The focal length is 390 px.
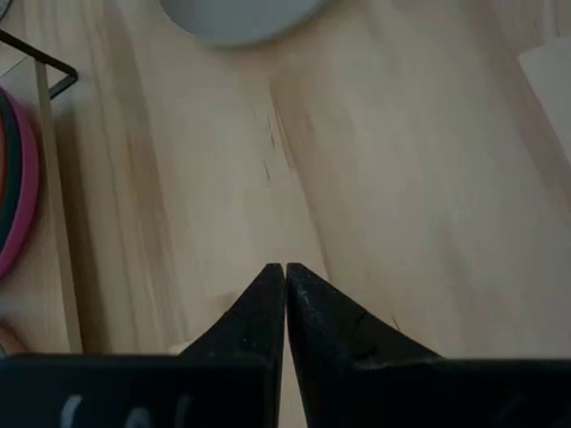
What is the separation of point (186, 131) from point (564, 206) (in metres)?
0.243

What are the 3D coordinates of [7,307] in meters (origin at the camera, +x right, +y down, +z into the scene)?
(-0.215, 0.072, 0.279)

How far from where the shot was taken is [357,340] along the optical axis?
0.065 metres

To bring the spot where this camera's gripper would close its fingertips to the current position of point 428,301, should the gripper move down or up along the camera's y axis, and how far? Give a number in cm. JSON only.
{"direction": "down", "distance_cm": 2.8}

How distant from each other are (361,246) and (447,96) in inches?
3.96

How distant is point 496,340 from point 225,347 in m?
0.192

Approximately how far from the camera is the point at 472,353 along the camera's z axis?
0.208m

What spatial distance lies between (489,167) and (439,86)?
0.056 m

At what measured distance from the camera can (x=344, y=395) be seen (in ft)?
0.207

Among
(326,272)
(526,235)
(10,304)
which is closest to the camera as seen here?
(526,235)

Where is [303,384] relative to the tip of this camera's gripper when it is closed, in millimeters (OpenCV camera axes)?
(3, 19, -22)

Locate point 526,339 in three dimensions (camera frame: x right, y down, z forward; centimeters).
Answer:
(12.0, 6.3, 20.1)

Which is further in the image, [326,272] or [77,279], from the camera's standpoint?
[77,279]

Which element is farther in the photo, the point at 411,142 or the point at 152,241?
the point at 152,241

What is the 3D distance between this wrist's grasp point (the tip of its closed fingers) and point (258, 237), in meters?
0.152

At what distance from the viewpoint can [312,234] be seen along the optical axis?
247 mm

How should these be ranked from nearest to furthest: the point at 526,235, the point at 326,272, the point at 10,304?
the point at 526,235
the point at 326,272
the point at 10,304

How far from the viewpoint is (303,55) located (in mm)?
268

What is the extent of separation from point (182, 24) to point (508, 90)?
24.2 centimetres

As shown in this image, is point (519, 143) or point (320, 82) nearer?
point (519, 143)

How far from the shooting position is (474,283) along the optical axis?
213 mm

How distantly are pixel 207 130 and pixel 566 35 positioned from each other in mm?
222

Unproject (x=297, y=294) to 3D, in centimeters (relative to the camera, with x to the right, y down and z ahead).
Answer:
(0.3, 1.8, 8.9)

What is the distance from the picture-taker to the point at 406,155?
0.235 meters

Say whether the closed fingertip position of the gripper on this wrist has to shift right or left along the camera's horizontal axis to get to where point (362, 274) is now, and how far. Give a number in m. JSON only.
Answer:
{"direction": "right", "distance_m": 0.044}

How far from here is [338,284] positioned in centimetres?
23.7

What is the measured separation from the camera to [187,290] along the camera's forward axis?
0.274m
